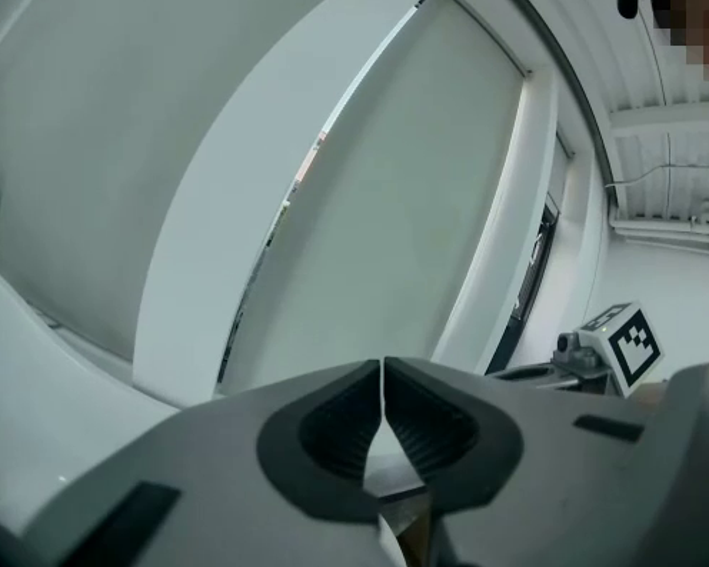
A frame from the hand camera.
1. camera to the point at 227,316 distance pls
about 0.43 m
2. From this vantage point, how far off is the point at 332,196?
about 0.60 m
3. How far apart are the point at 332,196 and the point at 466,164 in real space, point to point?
about 0.59 m
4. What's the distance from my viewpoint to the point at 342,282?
about 0.68 m
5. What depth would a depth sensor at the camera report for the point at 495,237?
about 0.80 m
